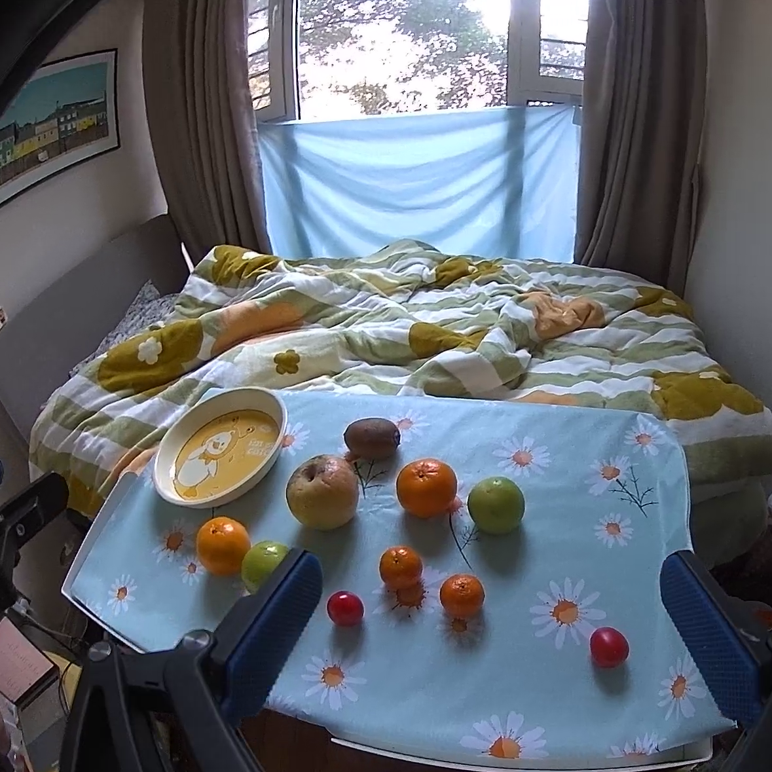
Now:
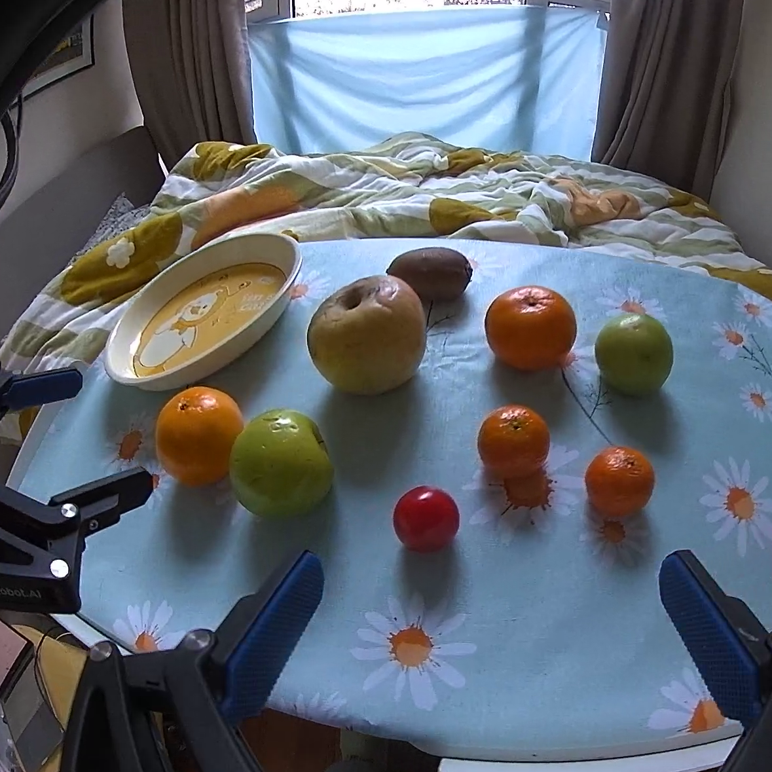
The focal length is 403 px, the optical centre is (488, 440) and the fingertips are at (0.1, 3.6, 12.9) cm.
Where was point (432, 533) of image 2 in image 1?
[346, 617]
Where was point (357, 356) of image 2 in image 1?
[313, 512]
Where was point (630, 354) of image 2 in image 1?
[485, 510]
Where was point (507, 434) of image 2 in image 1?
[391, 565]
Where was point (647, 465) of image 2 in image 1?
[477, 587]
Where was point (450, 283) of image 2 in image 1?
[384, 448]
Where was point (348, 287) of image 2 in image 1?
[309, 462]
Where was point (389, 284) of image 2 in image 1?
[331, 465]
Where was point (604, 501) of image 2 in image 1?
[448, 607]
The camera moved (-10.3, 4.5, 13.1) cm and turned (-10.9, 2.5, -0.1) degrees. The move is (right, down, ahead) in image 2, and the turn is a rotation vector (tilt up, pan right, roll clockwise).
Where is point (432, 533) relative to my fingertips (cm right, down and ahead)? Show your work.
Match in image 1: (346, 617)
Lens distortion: too large to triangulate
Depth by eye ≈ 17.3 cm
Right of the camera = (x − centre x) × depth / focal length = (432 − 488) × 17.3 / 403 = -2.4 cm
Down from the camera = (y − centre y) × depth / focal length = (533 − 440) × 17.3 / 403 = 4.0 cm
Offset = (right, down, depth) − fingertips = (-2.4, 4.0, 17.3) − (0.1, 3.6, 12.9) = (-2.5, 0.4, 4.4) cm
Between the fingers? no
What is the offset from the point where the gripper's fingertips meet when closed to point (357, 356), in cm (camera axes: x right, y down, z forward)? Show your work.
Match in image 1: (313, 512)
Lens distortion: too large to triangulate
Depth by eye ≈ 19.8 cm
Right of the camera ≈ -6.8 cm
Down from the camera ≈ -4.4 cm
Offset = (right, down, depth) − fingertips = (-6.8, -4.4, 19.8) − (0.1, 3.6, 12.9) = (-6.9, -8.0, 6.9) cm
Between the fingers? no
